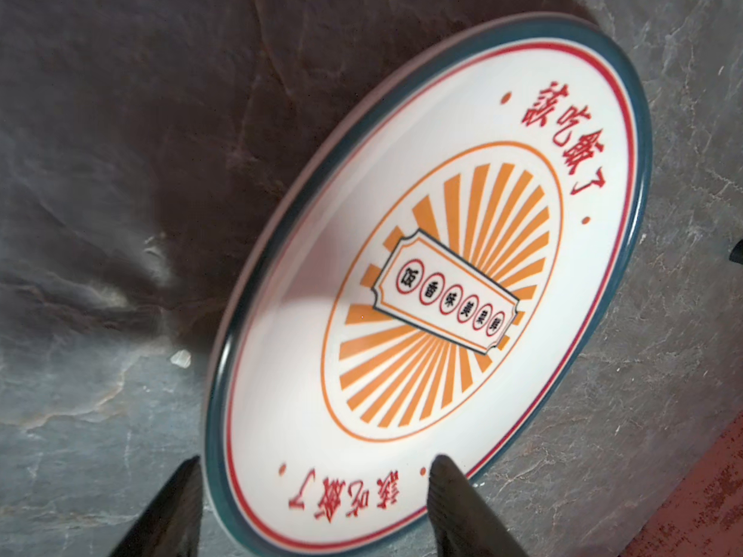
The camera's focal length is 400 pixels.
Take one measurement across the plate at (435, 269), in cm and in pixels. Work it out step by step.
True size ≈ 17.1 cm
Edge pixels: (245, 547), (598, 30)
Apparent size = √((598 - 245)² + (547 - 30)²) = 626 px
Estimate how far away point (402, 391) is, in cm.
14.8
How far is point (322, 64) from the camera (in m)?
0.104
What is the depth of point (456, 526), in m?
0.078
